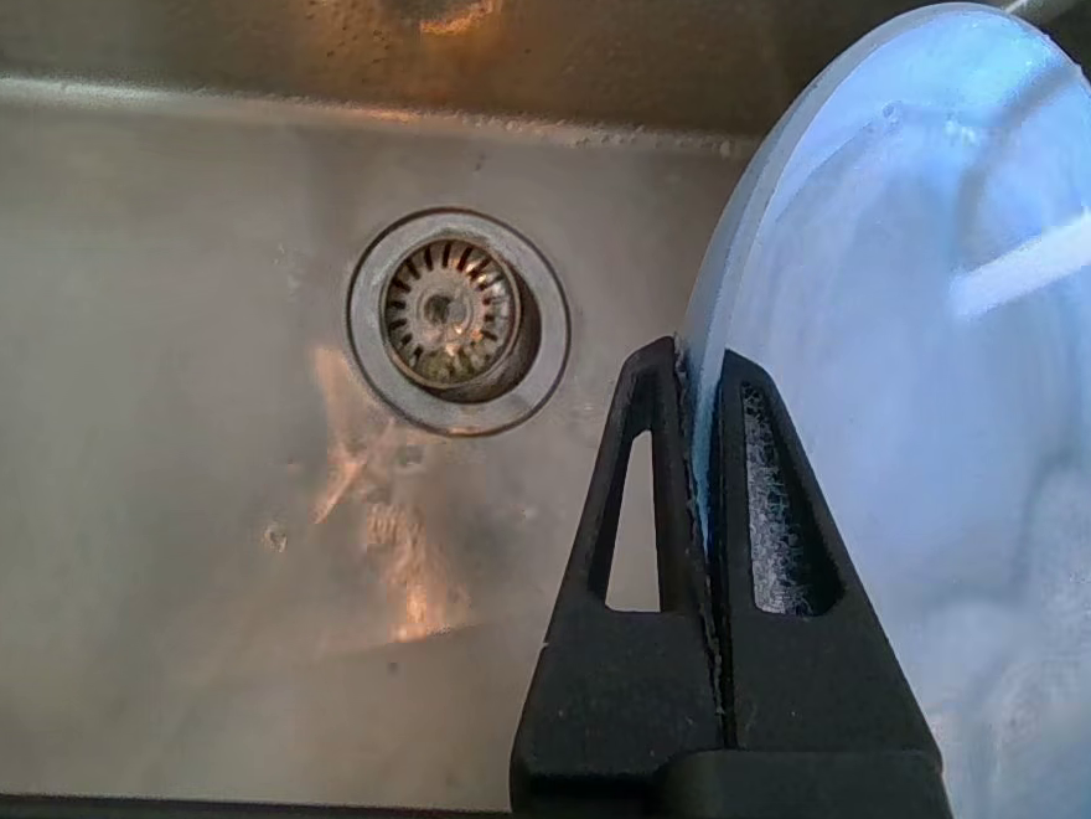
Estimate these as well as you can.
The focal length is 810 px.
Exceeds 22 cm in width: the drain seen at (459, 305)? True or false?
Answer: false
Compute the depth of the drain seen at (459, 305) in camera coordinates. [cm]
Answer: 44.4
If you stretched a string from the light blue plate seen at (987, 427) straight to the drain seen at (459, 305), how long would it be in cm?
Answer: 30.4
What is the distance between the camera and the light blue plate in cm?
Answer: 20.3
